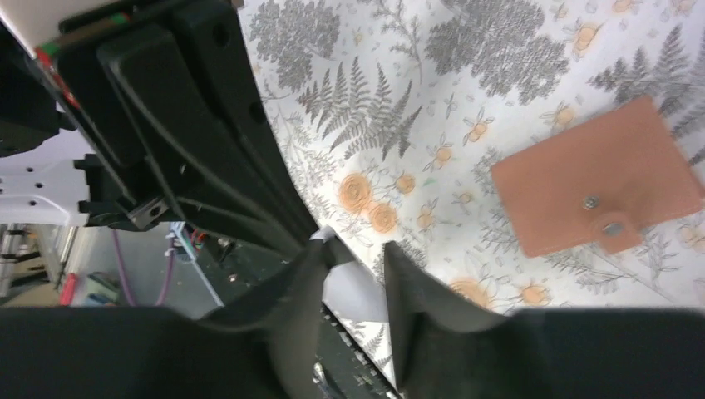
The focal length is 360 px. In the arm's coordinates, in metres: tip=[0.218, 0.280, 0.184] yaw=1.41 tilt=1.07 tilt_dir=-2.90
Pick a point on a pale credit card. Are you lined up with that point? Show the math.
Pale credit card: pixel (356, 291)
Where the gripper would land if it went straight down: (482, 237)
Gap right in the image ~ -0.015 m
Gap up in the image ~ -0.023 m
Image right, in the arm's axes = (cos(yaw), sin(yaw)) = (cos(1.41), sin(1.41)) = (0.160, 0.987)
Image up, in the arm's axes = (-sin(yaw), cos(yaw)) = (-0.987, 0.160)
Move = gap right * image right + gap up * image up = -0.015 * (0.160, 0.987) + (-0.023) * (-0.987, 0.160) = (0.020, -0.018) m
Goal = tip + move = (0.218, 0.280) + (0.020, -0.018) = (0.238, 0.262) m
Length of the move = sqrt(0.020**2 + (-0.018)**2) = 0.027 m
Lined up (within 0.02 m)? 0.027 >= 0.02, so no
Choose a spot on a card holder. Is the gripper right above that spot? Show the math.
Card holder: pixel (599, 187)
Where the gripper would land if it went straight down: (482, 237)
Gap right in the image ~ 0.082 m
Gap up in the image ~ 0.034 m
Image right, in the arm's axes = (cos(yaw), sin(yaw)) = (cos(1.41), sin(1.41)) = (0.160, 0.987)
Image up, in the arm's axes = (-sin(yaw), cos(yaw)) = (-0.987, 0.160)
Move = gap right * image right + gap up * image up = 0.082 * (0.160, 0.987) + 0.034 * (-0.987, 0.160) = (-0.020, 0.086) m
Goal = tip + move = (0.218, 0.280) + (-0.020, 0.086) = (0.198, 0.366) m
Length of the move = sqrt((-0.020)**2 + 0.086**2) = 0.088 m
Lined up (within 0.02 m)? 0.088 >= 0.02, so no
